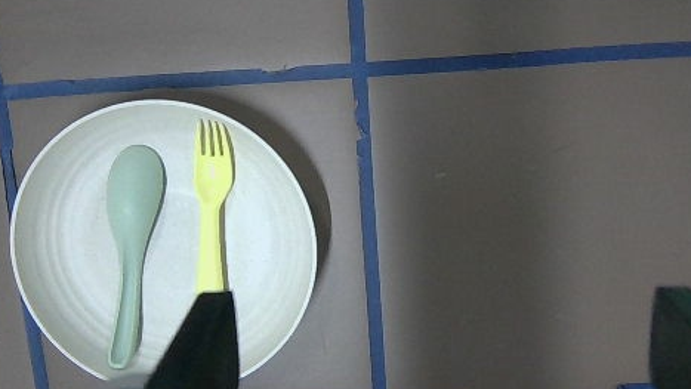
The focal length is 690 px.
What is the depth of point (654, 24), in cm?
44.4
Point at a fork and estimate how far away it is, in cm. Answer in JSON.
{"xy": [213, 172], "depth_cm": 45.4}
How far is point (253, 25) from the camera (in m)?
0.447
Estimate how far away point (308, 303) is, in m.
0.454
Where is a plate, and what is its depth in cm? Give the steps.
Location: (65, 268)
Edges: (10, 240), (314, 236)
Apparent size = sqrt((314 - 10)^2 + (240 - 236)^2) = 304 px
Actual size: about 19.6 cm
Distance from the camera = focal length * actual size / apparent size = 690 * 19.6 / 304 = 44.5 cm
